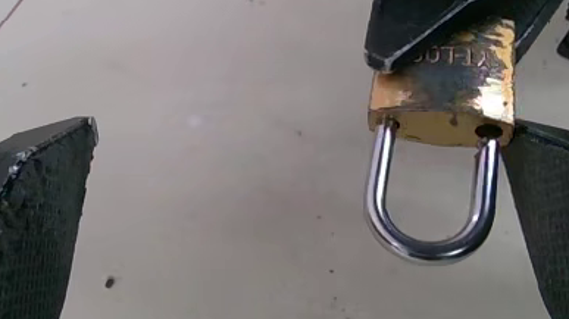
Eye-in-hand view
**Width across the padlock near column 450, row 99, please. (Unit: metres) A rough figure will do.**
0.02 metres

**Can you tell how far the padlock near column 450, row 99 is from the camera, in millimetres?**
95 millimetres

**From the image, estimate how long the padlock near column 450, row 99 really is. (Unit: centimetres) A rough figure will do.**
4 centimetres

